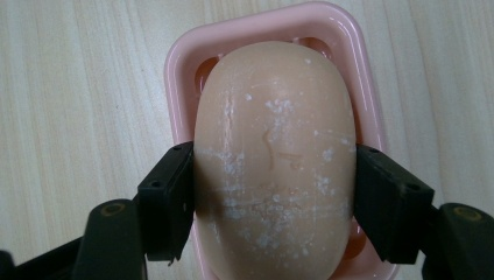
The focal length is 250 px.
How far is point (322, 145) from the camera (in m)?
0.07
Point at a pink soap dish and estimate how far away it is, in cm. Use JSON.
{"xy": [312, 25], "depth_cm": 10.5}
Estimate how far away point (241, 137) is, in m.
0.07
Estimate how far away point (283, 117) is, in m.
0.07
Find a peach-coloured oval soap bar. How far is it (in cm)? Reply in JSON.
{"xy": [275, 137], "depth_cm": 7.3}
